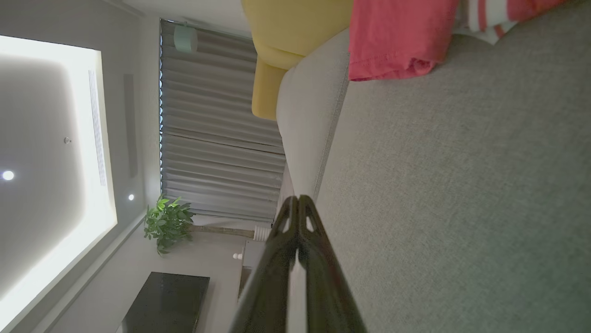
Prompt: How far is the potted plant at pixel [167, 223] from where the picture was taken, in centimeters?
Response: 318.9 centimeters.

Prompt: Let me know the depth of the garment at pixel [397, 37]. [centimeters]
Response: 17.9 centimeters.

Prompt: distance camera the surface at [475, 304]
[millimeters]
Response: 117 millimeters.

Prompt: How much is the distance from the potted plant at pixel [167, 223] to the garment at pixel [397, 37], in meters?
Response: 3.614 meters.

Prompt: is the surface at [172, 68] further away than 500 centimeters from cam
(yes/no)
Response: No.

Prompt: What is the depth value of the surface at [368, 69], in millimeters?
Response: 213 millimeters.

